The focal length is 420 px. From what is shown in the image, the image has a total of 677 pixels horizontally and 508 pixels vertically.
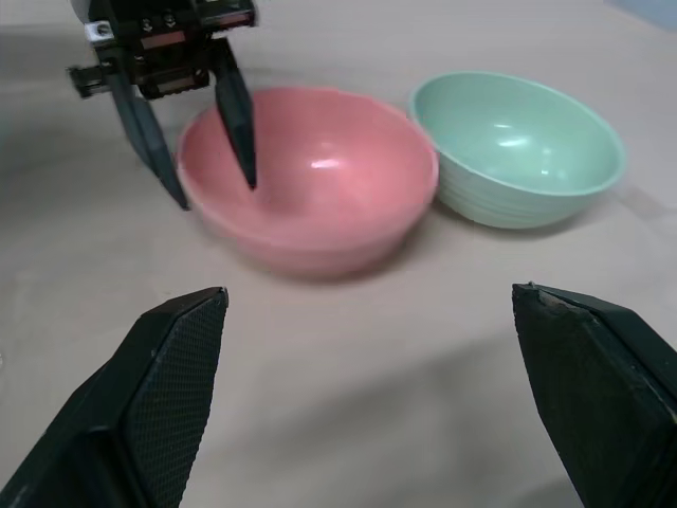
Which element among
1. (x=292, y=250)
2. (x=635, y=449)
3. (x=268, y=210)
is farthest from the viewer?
(x=268, y=210)

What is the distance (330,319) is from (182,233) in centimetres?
9.7

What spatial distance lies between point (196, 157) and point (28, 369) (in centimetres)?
12.6

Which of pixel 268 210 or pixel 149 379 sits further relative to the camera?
pixel 268 210

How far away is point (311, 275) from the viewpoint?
0.744 feet

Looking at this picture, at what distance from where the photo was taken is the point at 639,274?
261 millimetres

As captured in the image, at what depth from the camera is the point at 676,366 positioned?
6.2 cm

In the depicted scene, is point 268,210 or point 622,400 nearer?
point 622,400

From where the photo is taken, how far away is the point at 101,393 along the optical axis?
0.199 ft

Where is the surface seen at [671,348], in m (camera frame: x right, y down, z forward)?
(0.053, 0.015, 0.065)

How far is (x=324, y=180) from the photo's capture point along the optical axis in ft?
0.891

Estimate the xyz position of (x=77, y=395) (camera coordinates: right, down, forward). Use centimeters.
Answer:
(-3.8, 2.1, 6.2)

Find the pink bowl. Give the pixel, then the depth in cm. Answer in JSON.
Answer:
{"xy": [317, 181], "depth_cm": 27.0}

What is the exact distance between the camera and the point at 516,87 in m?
0.294

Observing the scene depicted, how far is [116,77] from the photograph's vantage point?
0.643 feet

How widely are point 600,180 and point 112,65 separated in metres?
0.286

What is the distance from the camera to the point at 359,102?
0.258m

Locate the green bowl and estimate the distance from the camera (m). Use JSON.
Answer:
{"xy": [519, 138], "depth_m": 0.312}

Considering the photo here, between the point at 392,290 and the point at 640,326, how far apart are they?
159 mm
